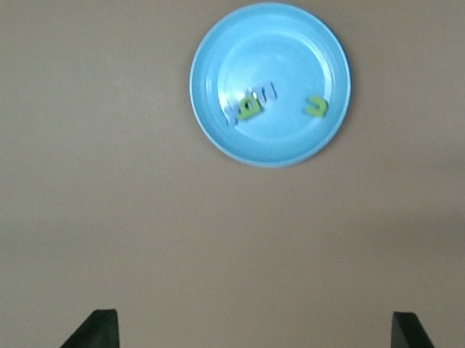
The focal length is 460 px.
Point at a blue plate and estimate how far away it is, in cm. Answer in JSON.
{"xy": [281, 33], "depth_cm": 58.0}
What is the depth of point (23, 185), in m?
0.636
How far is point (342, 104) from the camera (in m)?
0.572
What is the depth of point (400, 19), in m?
0.576
